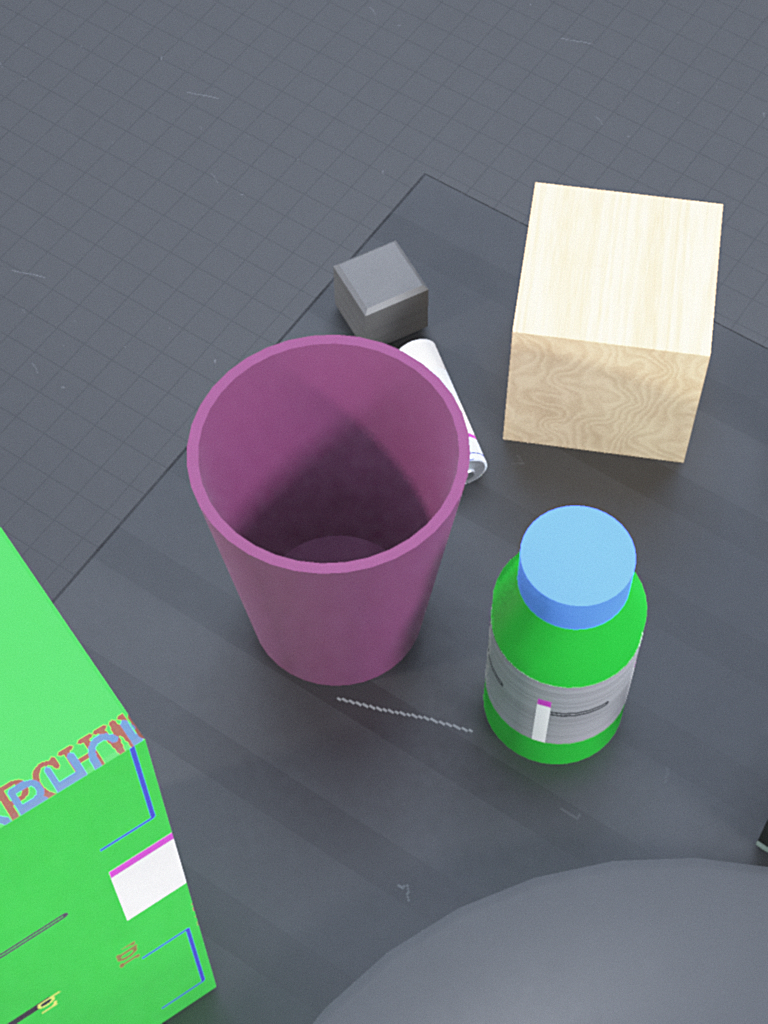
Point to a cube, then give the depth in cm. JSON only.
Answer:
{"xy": [381, 294], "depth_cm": 60.5}

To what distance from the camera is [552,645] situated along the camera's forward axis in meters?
0.49

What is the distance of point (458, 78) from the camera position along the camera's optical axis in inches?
67.08

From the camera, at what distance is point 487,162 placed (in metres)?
1.65

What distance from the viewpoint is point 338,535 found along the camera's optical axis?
580mm

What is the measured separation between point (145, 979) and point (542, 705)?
5.14 inches

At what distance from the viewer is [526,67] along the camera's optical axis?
171.0 centimetres

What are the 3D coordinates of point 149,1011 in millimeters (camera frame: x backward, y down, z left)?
(-492, 133, 63)

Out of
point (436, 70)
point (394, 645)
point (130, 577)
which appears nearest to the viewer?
point (394, 645)

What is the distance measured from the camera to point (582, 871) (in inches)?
19.75

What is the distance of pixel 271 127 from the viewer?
1674 mm

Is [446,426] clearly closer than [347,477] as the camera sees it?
Yes

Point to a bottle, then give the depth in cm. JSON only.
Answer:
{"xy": [564, 637], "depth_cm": 48.6}

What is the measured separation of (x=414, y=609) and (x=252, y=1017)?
0.399ft

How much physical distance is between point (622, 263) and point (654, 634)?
114mm

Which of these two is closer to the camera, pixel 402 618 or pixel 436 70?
pixel 402 618

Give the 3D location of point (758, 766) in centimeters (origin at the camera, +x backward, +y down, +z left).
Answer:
(-54.4, 7.5, -11.1)

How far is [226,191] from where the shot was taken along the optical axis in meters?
1.64

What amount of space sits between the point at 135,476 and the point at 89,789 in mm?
1128
